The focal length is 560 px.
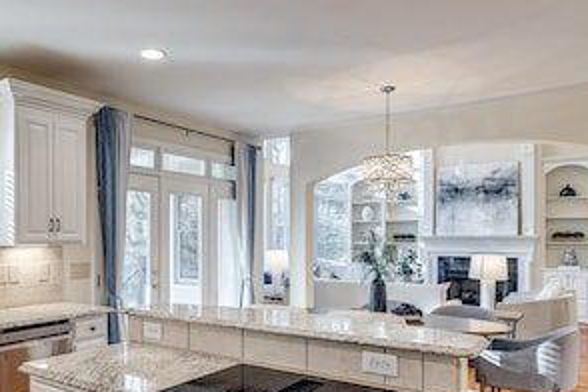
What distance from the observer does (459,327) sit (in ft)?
14.4

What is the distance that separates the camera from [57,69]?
13.3ft

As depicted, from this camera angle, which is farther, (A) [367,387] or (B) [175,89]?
(B) [175,89]

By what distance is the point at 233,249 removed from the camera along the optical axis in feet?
21.7

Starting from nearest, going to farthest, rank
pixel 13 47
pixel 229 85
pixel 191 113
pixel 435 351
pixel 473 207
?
pixel 435 351, pixel 13 47, pixel 229 85, pixel 191 113, pixel 473 207

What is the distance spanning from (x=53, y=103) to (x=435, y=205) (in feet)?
22.7

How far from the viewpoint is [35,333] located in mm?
3369

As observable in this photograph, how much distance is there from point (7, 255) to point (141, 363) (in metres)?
2.15

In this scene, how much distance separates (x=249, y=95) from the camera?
5081 millimetres

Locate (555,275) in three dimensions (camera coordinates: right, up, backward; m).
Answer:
(3.85, -1.25, -9.36)

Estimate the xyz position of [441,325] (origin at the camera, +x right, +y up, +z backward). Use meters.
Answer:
(1.09, -1.02, -4.57)

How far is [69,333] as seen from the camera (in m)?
3.60

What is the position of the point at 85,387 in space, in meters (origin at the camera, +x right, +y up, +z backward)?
(-0.78, -0.71, -1.94)

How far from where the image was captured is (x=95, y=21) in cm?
322

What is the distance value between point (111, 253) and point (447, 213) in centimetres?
617

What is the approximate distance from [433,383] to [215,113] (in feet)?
13.9

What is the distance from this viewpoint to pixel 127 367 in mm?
2195

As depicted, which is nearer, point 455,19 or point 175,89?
point 455,19

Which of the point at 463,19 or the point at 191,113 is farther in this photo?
the point at 191,113

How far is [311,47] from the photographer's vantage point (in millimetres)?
3911

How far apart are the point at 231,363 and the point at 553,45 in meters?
3.14

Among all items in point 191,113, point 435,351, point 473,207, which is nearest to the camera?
point 435,351

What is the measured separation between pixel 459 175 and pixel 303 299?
12.8 feet
